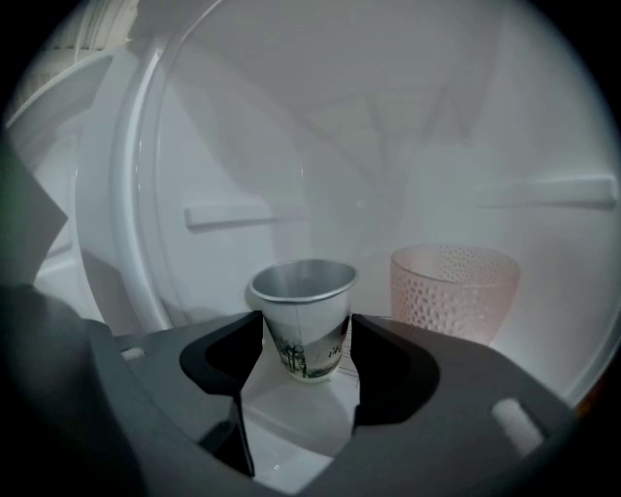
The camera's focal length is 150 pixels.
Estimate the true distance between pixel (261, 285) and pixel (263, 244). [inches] 1.8in
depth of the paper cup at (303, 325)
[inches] 2.6in
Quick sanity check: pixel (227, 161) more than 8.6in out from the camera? no
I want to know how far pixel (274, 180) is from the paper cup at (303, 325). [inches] 5.3in
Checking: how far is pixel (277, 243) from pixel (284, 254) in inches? 0.7in
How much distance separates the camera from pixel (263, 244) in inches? 5.1in
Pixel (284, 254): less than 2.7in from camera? no
